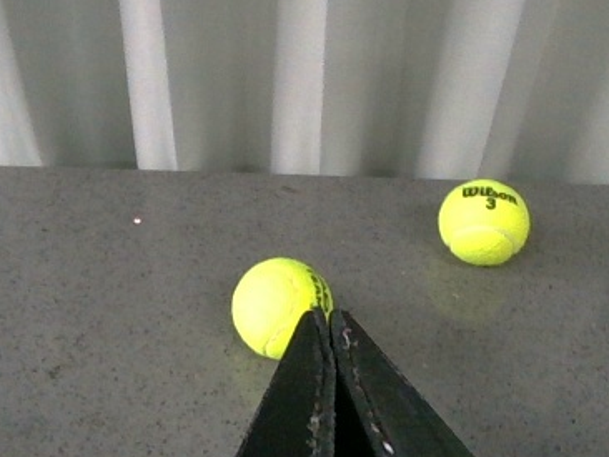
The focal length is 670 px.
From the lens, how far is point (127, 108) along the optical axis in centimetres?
61.6

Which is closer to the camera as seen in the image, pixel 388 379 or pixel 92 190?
pixel 388 379

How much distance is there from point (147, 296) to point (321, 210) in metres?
0.186

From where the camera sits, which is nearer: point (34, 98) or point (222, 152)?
point (34, 98)

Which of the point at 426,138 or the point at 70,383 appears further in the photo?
the point at 426,138

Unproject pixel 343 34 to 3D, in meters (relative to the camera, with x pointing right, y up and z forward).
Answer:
(0.032, 0.164, 0.556)

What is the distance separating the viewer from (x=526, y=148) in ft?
2.178

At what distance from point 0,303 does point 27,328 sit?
0.119ft

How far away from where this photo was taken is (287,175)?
64.7cm

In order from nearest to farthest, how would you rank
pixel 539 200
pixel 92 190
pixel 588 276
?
pixel 588 276, pixel 92 190, pixel 539 200

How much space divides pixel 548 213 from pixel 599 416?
9.10 inches

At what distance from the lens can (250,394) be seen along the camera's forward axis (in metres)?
0.431

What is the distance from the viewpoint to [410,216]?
1.996 feet

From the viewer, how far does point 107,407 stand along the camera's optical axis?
0.413 meters

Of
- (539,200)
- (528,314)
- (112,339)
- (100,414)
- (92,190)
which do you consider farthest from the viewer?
(539,200)

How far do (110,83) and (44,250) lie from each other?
0.174 m

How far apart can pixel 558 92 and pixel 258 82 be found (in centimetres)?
27.9

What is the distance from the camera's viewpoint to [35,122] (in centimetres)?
60.3

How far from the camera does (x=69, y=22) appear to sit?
569mm

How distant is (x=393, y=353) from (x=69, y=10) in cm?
39.7

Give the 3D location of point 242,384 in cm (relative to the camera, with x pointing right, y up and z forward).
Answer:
(-4.1, -10.2, 43.6)

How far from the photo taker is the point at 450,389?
45.2cm

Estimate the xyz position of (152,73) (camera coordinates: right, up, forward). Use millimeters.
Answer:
(-134, 136, 568)
